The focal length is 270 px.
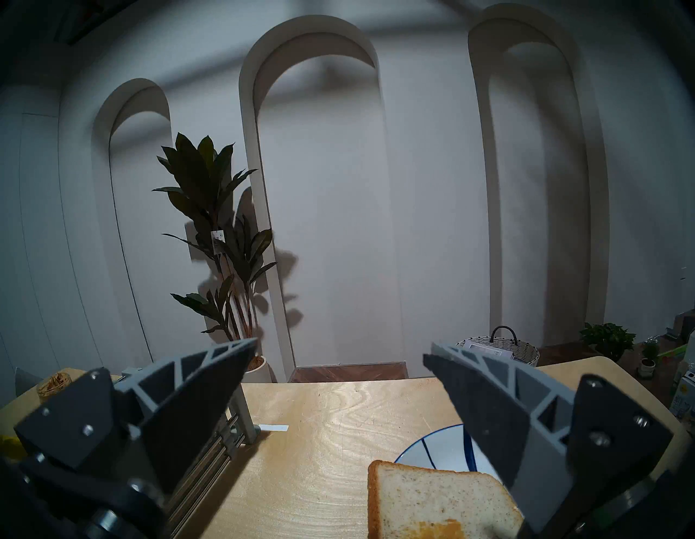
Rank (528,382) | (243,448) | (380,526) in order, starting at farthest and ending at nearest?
(243,448), (380,526), (528,382)

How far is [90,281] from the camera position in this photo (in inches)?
69.98

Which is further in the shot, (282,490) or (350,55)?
(350,55)

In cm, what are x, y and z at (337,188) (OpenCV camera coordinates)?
(-3.8, -50.4, 161.5)

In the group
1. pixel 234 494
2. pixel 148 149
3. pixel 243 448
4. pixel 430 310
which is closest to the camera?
pixel 234 494

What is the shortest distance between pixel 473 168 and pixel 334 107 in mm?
882

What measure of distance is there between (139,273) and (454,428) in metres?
2.382

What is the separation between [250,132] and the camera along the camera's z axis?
1.513 metres

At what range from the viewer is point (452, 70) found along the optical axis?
1.234 metres

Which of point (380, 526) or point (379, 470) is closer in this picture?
point (380, 526)

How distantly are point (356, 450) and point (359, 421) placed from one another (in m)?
0.048

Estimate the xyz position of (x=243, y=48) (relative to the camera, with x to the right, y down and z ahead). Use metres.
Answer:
(-0.581, -1.276, 1.317)

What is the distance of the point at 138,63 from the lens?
138.7 centimetres

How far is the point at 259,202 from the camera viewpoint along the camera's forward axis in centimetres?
156.7

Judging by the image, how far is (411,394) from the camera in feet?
1.224

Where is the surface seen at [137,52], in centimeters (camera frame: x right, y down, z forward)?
(-142.5, -150.4, 137.2)

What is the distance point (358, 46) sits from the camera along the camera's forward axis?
1423 mm

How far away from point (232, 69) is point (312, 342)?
179.0cm

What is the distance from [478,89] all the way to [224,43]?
1529mm

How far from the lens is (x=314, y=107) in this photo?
1.531 m

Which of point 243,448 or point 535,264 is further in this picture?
point 535,264

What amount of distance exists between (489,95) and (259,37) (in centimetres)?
138.7

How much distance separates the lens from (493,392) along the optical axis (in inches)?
2.86
